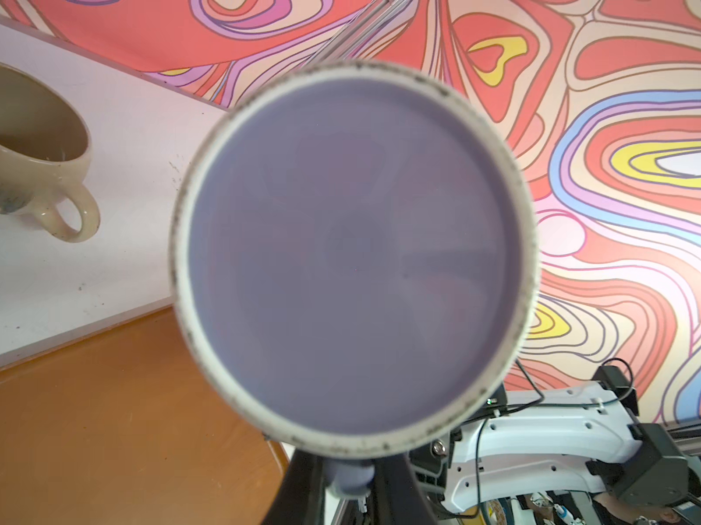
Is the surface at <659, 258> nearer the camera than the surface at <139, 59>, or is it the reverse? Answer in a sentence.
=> Looking at the surface at <659, 258> and the surface at <139, 59>, what sits nearer the lens is the surface at <139, 59>.
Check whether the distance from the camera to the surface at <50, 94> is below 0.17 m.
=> No
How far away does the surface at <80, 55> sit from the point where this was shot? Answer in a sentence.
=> The surface at <80, 55> has a depth from the camera of 0.383 m.
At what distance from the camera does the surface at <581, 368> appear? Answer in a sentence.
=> From the lens, the surface at <581, 368> is about 0.638 m away.
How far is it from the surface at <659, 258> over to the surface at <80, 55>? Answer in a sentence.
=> The straight-line distance between the surface at <659, 258> and the surface at <80, 55> is 0.992 m.
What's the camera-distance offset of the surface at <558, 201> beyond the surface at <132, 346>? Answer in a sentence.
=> The depth of the surface at <558, 201> exceeds that of the surface at <132, 346> by 0.302 m.
